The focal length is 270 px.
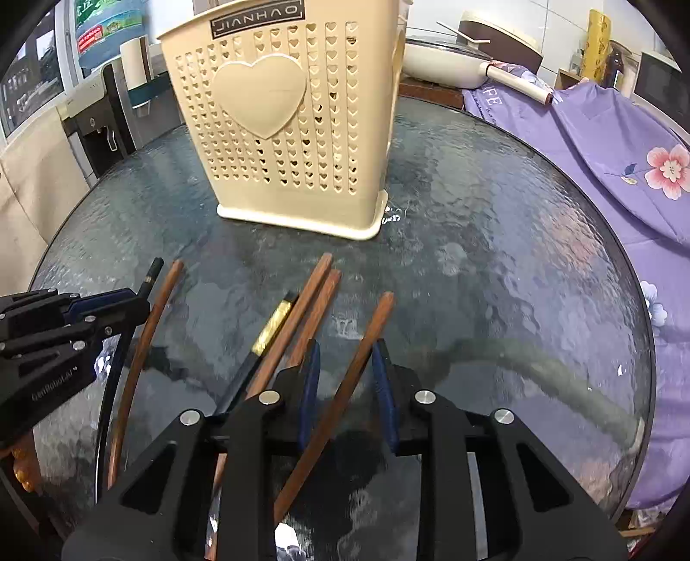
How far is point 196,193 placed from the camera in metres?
0.226

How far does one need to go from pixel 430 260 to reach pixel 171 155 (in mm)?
376

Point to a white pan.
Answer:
(448, 56)

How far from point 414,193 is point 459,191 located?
4.7 centimetres

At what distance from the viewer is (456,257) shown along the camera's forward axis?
0.566 ft

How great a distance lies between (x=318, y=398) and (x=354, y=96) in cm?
14.5

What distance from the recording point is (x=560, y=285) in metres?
0.157

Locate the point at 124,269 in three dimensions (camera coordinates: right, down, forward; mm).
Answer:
(-189, -8, 169)

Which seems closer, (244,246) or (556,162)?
(244,246)

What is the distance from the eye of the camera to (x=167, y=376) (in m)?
0.121

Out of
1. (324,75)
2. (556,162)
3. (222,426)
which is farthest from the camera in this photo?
(556,162)

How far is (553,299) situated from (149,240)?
1.094ft

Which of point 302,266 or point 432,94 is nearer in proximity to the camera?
point 302,266

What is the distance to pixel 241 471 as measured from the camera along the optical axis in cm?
4.5

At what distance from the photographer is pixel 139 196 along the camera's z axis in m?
0.237

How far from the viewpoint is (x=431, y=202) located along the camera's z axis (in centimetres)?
21.0

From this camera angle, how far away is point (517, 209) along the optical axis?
0.689 feet

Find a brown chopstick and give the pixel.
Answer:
[367, 340]

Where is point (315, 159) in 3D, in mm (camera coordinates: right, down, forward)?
(-17, -67, 139)

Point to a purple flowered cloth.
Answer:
(604,142)
